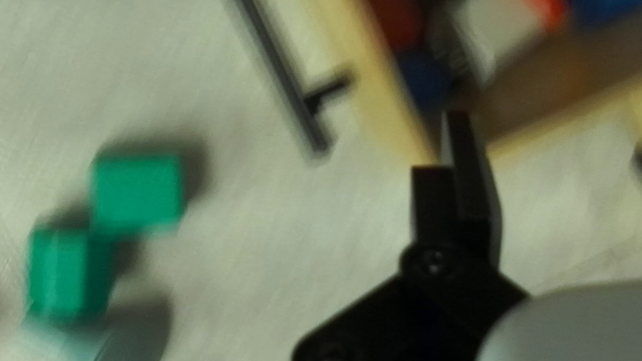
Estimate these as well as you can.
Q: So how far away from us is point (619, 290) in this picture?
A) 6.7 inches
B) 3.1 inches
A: B) 3.1 inches
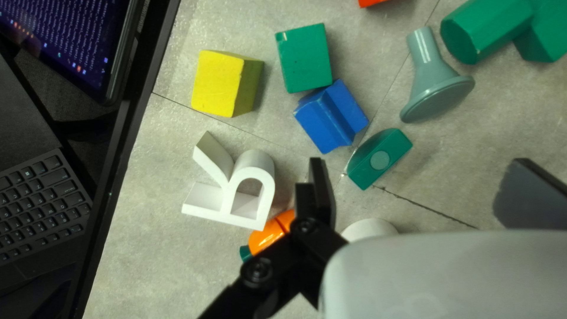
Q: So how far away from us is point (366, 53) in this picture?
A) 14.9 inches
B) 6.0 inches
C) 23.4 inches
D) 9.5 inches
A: D) 9.5 inches
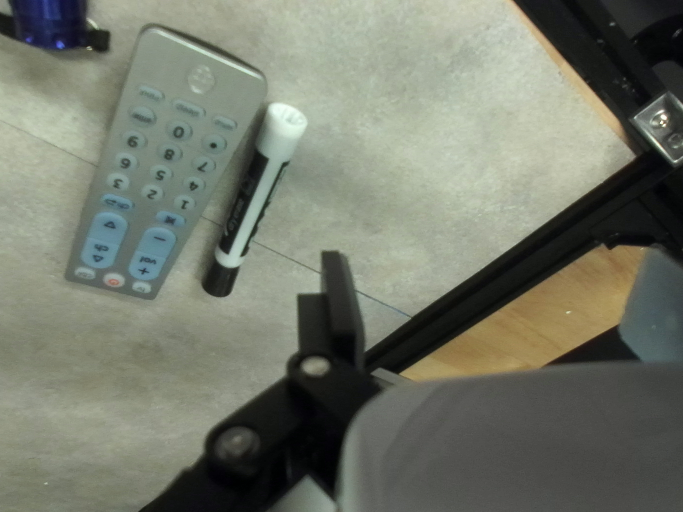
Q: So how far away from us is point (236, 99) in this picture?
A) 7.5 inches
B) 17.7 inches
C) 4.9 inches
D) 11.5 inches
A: A) 7.5 inches
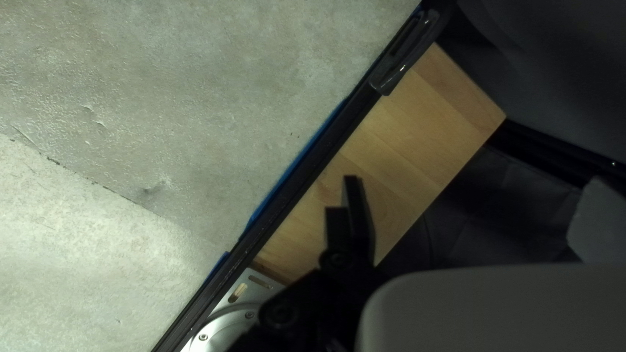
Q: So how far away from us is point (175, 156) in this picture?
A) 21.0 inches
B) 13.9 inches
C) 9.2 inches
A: B) 13.9 inches
